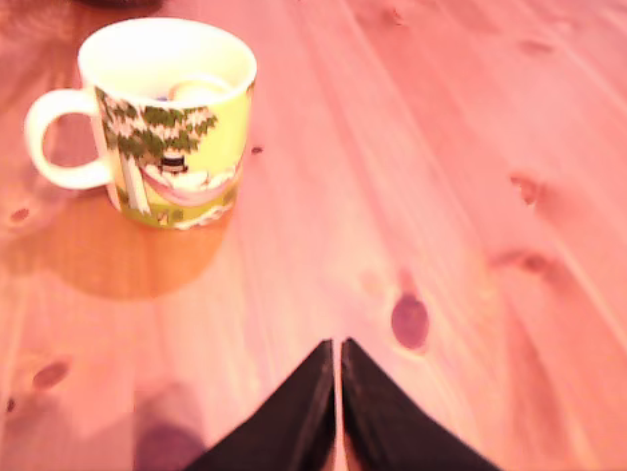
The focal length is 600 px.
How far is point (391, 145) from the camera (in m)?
0.404
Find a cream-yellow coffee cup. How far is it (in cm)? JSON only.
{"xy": [166, 91], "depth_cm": 33.3}
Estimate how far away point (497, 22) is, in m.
0.583
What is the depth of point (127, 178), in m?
0.295
